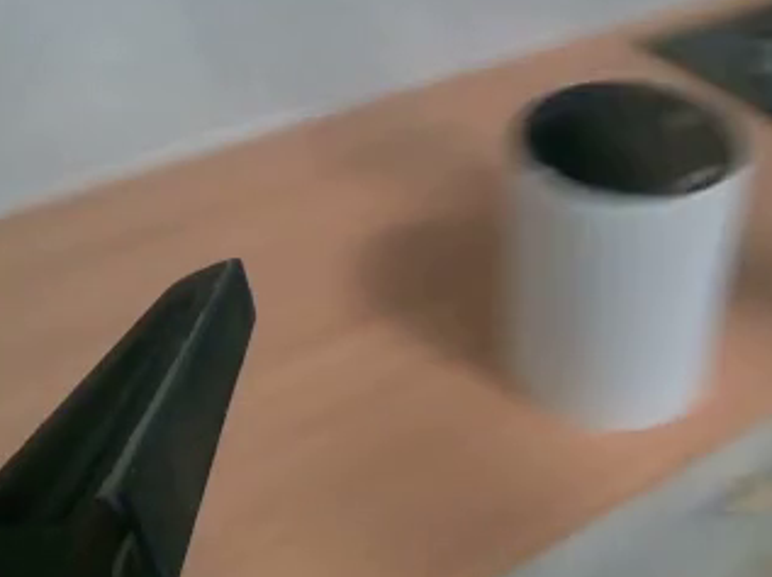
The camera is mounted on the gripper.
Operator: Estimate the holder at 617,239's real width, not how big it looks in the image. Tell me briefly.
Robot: The holder at 617,239 measures 13.7 centimetres across.
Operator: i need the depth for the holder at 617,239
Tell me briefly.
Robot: The holder at 617,239 appears at a camera distance of 43.3 centimetres.
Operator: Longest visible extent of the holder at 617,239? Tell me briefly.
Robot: The estimated length of the holder at 617,239 is 23.1 centimetres.
